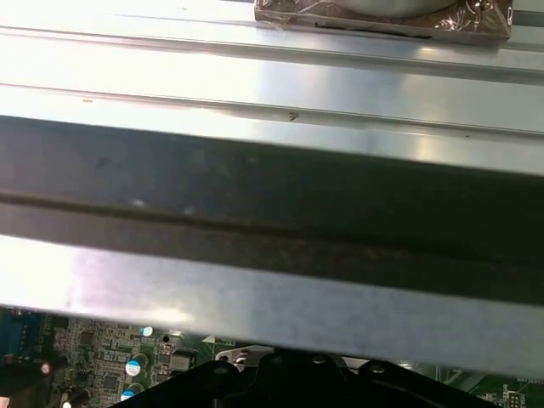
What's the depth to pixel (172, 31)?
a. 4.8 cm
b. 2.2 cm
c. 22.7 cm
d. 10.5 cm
c. 22.7 cm
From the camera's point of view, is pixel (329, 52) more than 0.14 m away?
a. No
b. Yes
b. Yes
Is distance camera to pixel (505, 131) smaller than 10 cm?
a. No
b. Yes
a. No
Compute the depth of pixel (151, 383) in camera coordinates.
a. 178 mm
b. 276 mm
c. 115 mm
a. 178 mm
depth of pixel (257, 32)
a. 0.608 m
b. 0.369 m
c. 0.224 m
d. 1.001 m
c. 0.224 m
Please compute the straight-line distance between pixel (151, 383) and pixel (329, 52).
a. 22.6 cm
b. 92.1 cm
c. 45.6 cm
a. 22.6 cm
